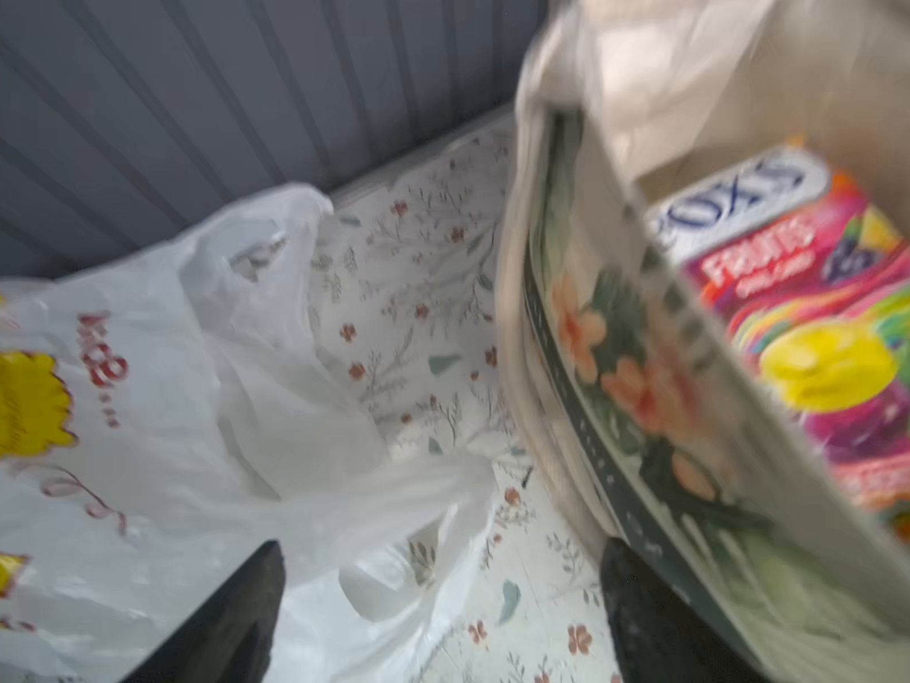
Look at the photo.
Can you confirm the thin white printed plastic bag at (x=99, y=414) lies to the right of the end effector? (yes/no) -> no
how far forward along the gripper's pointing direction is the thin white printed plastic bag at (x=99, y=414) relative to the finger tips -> About 132 mm, forward only.
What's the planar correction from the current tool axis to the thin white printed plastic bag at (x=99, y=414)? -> Shift 205 mm left and 54 mm down.
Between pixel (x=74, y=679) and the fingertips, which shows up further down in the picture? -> Pixel (x=74, y=679) is further down in the picture.
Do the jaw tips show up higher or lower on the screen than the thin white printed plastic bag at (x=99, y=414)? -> In the image, the jaw tips appear lower than the thin white printed plastic bag at (x=99, y=414).
